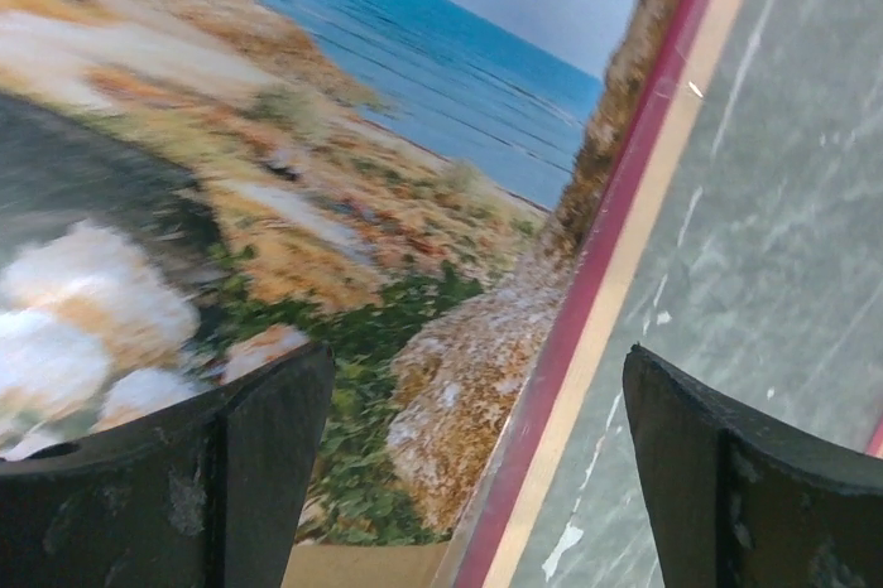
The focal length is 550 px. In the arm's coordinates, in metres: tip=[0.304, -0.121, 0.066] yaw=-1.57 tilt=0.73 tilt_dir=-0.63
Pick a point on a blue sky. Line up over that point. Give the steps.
Blue sky: at (564, 17)
Where the gripper would land: (409, 294)
Error right in the image ≈ 0.057 m
Error up in the image ≈ 0.094 m
Image right, in the arm's axes = (cos(yaw), sin(yaw)) = (cos(-1.57), sin(-1.57)) = (0.001, -1.000)
Image up, in the arm's axes = (-sin(yaw), cos(yaw)) = (1.000, 0.001)
Move = error right × image right + error up × image up = 0.057 × (0.001, -1.000) + 0.094 × (1.000, 0.001) = (0.094, -0.057) m
New position = tip + move = (0.304, -0.121) + (0.094, -0.057) = (0.398, -0.178) m
Distance to move = √(0.094² + (-0.057)²) = 0.110 m
Lined up before moving (within 0.02 m)? 0.110 ≥ 0.02, so no
